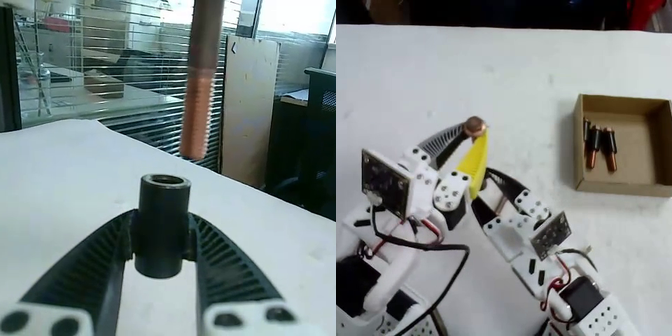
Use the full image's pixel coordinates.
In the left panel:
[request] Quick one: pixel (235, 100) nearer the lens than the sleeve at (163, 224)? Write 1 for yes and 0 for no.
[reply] 0
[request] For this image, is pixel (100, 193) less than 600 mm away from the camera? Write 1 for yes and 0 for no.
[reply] 1
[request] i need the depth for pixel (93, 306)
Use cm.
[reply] roughly 8.0 cm
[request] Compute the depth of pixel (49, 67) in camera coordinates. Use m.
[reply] roughly 0.761 m
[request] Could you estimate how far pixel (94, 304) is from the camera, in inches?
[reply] roughly 3.2 in
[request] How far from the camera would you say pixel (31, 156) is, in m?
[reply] roughly 0.538 m
